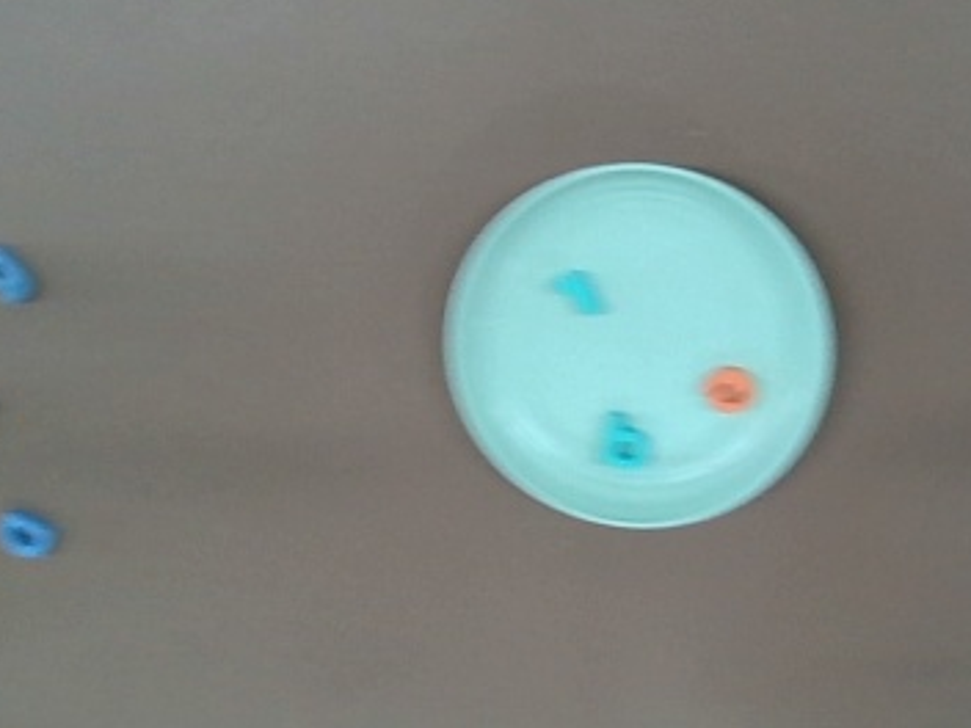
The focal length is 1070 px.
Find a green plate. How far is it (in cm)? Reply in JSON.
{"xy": [638, 227], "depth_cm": 55.4}
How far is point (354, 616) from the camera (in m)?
0.681
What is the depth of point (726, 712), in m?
0.659
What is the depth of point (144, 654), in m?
0.723
